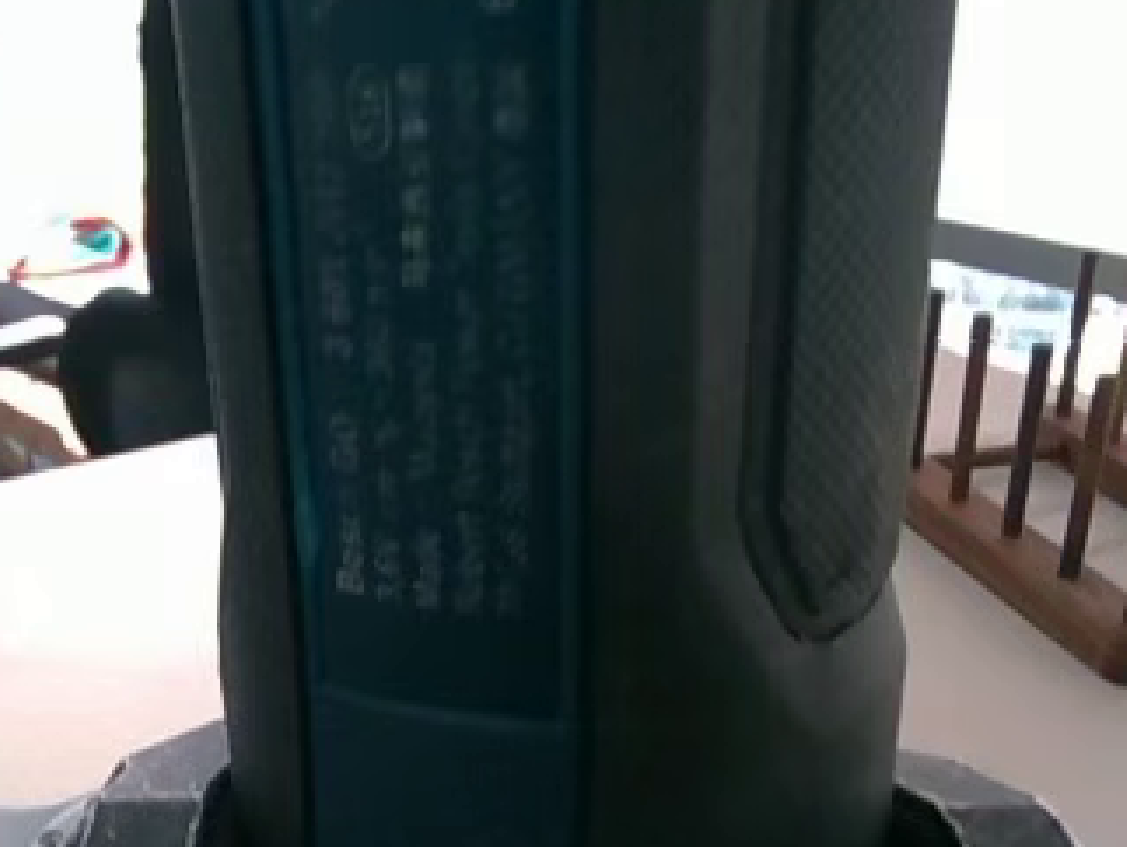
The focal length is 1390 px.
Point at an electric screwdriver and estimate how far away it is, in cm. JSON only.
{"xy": [635, 596], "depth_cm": 6.1}
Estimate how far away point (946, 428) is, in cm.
72.0
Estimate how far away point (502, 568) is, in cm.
6.2
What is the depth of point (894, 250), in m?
0.062
